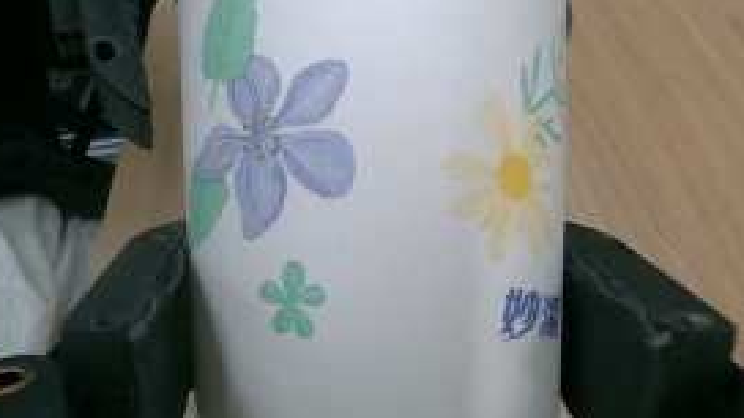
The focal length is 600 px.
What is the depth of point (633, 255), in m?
0.084
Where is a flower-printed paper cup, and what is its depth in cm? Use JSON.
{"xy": [373, 15], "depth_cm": 7.1}
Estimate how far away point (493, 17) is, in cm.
7.3
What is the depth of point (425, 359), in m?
0.072
